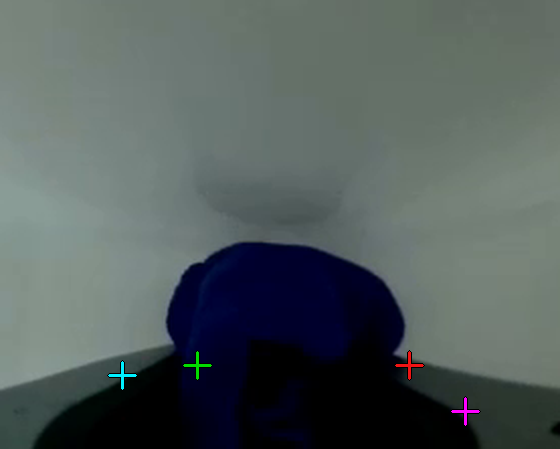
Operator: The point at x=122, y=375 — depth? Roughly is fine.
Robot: 6 centimeters
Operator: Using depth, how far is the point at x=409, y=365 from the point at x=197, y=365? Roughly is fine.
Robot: 5 centimeters
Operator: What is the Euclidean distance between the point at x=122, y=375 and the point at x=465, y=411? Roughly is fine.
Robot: 6 centimeters
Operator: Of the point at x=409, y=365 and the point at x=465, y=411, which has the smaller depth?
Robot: the point at x=465, y=411
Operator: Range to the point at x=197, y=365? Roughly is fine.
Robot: 6 centimeters
